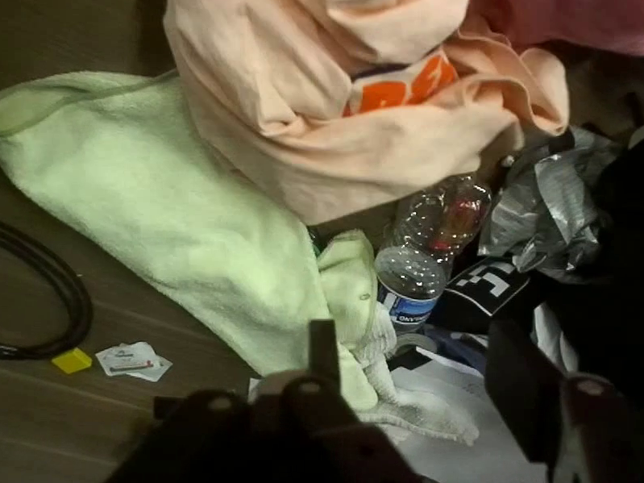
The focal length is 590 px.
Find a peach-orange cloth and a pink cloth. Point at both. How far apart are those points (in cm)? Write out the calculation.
Peach-orange cloth: pixel (356, 85), depth ≈ 32.9 cm
Pink cloth: pixel (607, 16), depth ≈ 33.4 cm
Offset across the image ≈ 14.7 cm
Depth offset = 33.4 - 32.9 = 0.5 cm
Distance = √(offset across the image² + depth offset²) = √(14.7² + 0.5²) = 14.7 cm
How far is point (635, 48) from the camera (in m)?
0.351
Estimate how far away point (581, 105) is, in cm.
44.3
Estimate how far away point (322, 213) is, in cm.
39.7
